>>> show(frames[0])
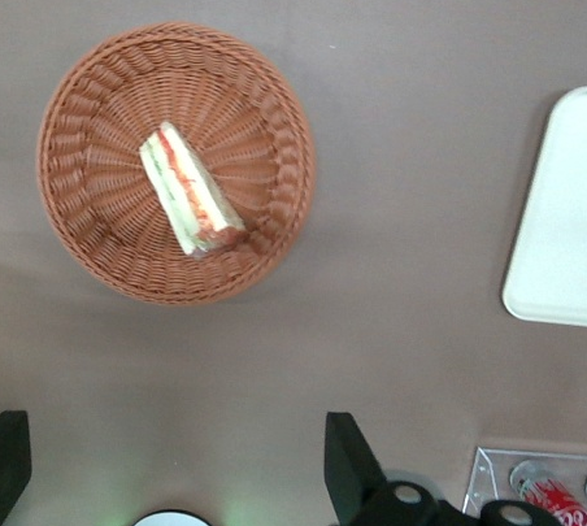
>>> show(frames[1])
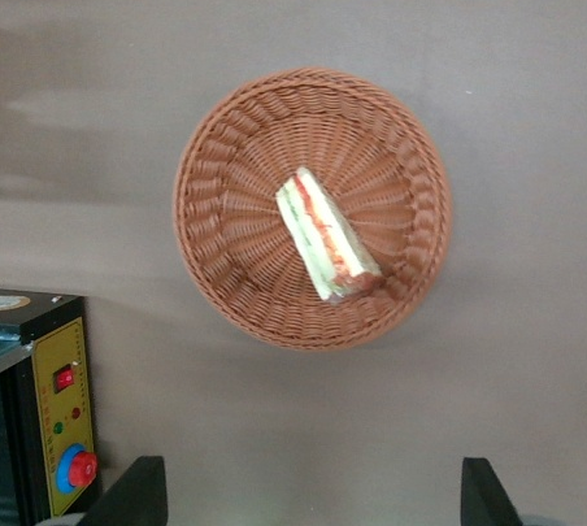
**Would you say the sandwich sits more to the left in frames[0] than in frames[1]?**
Yes.

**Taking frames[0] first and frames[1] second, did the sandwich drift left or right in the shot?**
Right.

